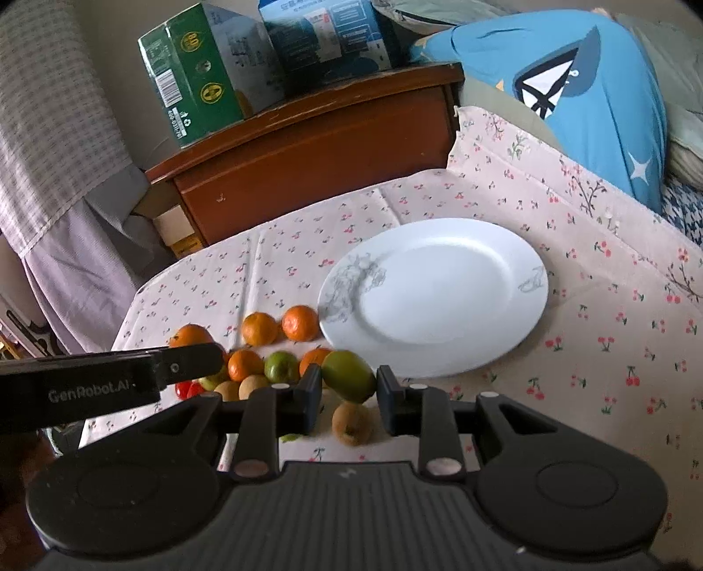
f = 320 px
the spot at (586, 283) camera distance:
231 mm
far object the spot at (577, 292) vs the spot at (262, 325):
the spot at (262, 325)
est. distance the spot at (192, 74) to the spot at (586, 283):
526 mm
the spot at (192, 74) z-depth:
338 mm
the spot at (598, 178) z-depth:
201 mm
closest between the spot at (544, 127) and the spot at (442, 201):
the spot at (544, 127)
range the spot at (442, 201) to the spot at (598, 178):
225 mm
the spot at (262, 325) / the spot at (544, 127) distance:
331 mm
